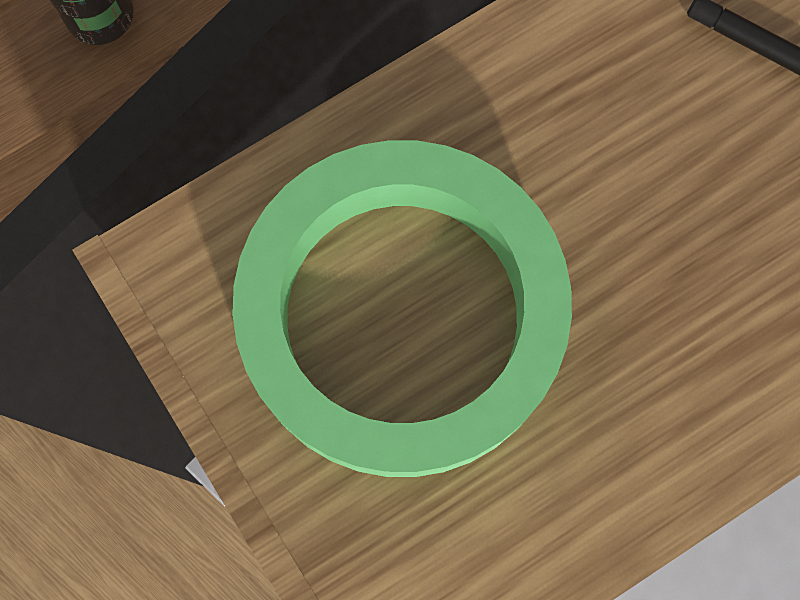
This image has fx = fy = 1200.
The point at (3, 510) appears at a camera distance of 1.58 m.
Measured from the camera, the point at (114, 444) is 0.75 m away.
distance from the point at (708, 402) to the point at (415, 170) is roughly 0.12 m
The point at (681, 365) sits 0.39 m from the camera.
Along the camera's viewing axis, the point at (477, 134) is 0.41 m out.
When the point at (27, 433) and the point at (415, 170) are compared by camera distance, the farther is the point at (27, 433).
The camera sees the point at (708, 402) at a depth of 0.39 m.
